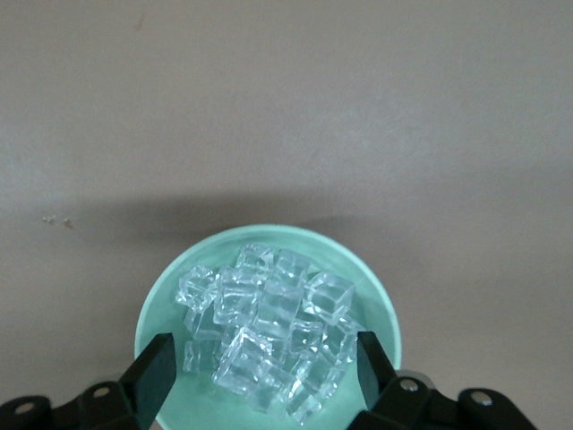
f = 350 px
For the pale green bowl at 198,403, the stationary target, which direction must the ice at 329,293 be moved horizontally in the image?
left
Vertically in the frame, which direction is the pale green bowl at 198,403 from the ice at 329,293: down or up?
down
Looking at the gripper camera image, is the ice at 329,293 wider than 10 millimeters? Answer yes or no.
yes
